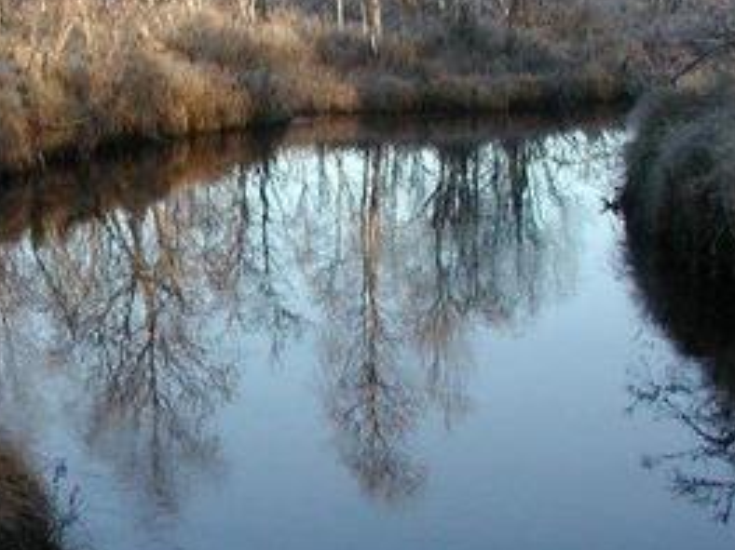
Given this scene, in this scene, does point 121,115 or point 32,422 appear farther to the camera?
point 121,115

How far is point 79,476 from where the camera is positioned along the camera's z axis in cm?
920

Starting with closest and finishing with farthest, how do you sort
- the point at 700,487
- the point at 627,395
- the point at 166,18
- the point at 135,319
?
the point at 700,487
the point at 627,395
the point at 135,319
the point at 166,18

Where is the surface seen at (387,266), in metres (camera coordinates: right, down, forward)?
(0.19, -0.08, 16.79)

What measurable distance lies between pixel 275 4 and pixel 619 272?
86.2 ft

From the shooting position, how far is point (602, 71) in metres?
32.2

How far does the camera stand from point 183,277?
15833mm

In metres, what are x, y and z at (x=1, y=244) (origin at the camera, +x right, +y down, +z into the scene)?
(-3.82, -0.33, 16.85)

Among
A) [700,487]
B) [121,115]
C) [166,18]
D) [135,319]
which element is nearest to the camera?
[700,487]

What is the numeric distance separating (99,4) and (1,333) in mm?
16766

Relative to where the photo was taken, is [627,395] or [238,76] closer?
[627,395]

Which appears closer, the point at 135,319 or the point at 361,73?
the point at 135,319

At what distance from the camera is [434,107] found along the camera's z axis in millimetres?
31120

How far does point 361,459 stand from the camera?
9.78 m

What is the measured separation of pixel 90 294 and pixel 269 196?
6870mm

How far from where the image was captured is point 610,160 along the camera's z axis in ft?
80.1

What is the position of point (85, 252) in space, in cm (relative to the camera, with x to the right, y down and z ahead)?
(-289, -23, 1660)

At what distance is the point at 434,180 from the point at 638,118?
162 inches

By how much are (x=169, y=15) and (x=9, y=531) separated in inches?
948

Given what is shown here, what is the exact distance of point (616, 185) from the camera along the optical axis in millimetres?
21195

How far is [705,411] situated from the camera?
11032 mm

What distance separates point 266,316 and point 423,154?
11.9m

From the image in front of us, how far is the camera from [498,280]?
16.1 metres
